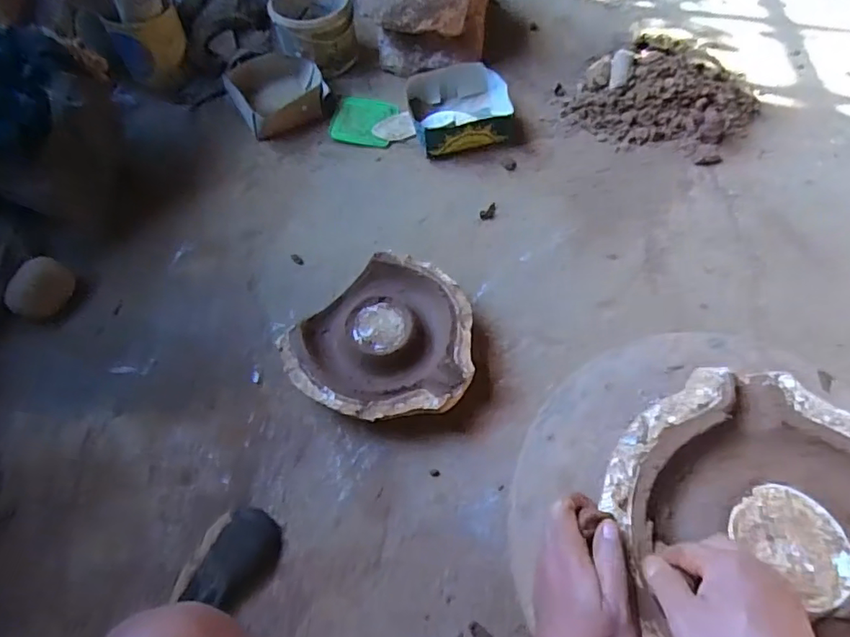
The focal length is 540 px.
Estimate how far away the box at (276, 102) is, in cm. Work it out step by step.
Endpoints: (236, 108), (322, 74)
Actual size ≈ 20.1 cm
Apparent size = √((322 − 236)² + (108 − 74)²) = 92 px
Depth = focal length × actual size / apparent size = 540 × 20.1 / 92 = 118.0 cm
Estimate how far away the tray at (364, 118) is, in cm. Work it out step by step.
Endpoints: (329, 132), (388, 142)
Actual size ≈ 13.1 cm
Apparent size = √((388 − 329)² + (142 − 132)²) = 60 px
Depth = focal length × actual size / apparent size = 540 × 13.1 / 60 = 117.9 cm
